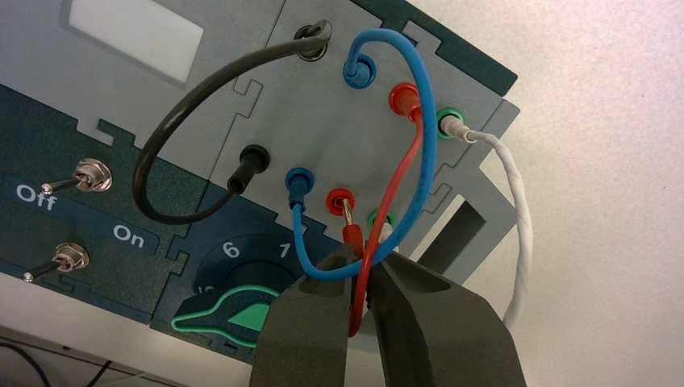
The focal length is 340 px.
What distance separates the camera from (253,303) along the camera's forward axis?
173 millimetres

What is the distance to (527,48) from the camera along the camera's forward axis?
0.733ft

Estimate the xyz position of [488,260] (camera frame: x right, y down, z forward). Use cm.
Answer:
(12.8, 6.0, 29.5)

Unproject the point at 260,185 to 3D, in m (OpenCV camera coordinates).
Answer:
(-0.039, -0.003, 0.167)

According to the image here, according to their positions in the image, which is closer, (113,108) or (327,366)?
(327,366)

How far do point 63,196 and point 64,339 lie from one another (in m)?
0.26

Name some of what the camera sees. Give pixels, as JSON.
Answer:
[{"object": "black wire", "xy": [173, 121]}, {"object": "white wire", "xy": [523, 214]}, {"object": "blue wire", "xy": [423, 161]}, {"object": "red wire", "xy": [400, 172]}]

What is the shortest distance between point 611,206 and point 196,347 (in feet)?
1.29

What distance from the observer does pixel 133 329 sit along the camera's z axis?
13.00 inches

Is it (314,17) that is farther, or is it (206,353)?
(206,353)

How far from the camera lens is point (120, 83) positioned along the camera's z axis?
5.81 inches

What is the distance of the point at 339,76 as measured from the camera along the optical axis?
14.6 cm

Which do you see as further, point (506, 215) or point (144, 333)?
point (144, 333)

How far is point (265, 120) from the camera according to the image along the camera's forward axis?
0.15 metres

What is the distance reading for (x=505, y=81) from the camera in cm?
14.9

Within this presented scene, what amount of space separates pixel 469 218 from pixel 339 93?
10.1cm

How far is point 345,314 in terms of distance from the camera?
78 millimetres
